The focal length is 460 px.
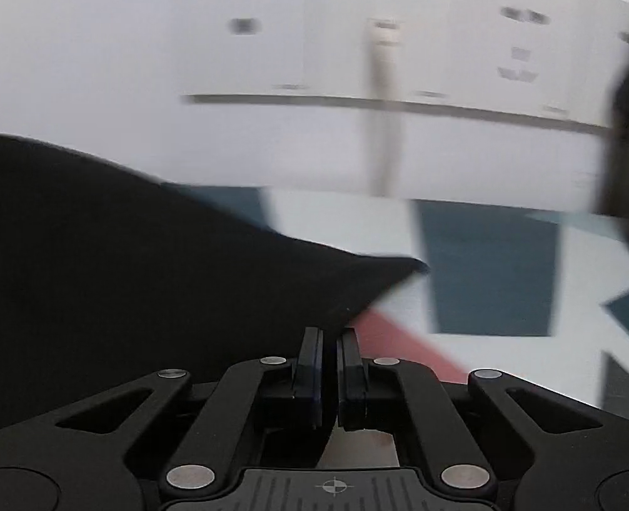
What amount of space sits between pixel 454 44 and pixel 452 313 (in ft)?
0.505

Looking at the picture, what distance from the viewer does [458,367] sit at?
0.186 metres

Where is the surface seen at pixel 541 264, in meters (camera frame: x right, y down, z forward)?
(0.125, 0.006, 0.238)

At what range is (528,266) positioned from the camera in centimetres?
23.7

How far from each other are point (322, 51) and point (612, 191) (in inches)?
8.63

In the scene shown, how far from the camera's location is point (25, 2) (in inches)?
9.91

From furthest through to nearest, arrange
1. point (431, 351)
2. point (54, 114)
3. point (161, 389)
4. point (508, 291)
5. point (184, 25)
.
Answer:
point (54, 114) → point (184, 25) → point (508, 291) → point (431, 351) → point (161, 389)

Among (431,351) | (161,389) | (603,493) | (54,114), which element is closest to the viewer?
(603,493)

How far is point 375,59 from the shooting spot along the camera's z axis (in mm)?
256

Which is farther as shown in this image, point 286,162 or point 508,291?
point 286,162

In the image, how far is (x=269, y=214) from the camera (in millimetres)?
276

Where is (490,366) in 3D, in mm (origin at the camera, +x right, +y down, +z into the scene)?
(74, 48, 185)

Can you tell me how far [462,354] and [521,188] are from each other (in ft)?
0.508

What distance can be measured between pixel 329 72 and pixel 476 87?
3.53 inches

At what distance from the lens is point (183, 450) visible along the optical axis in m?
0.065

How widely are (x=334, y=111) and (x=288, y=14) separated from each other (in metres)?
0.067

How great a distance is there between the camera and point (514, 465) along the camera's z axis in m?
0.065

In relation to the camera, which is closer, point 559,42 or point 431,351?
point 431,351

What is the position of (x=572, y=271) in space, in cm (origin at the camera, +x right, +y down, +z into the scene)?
(14.4, 1.1, 23.3)

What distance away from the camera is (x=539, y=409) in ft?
0.252

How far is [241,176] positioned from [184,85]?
0.074 m

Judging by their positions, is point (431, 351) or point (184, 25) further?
point (184, 25)

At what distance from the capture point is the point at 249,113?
0.288 metres
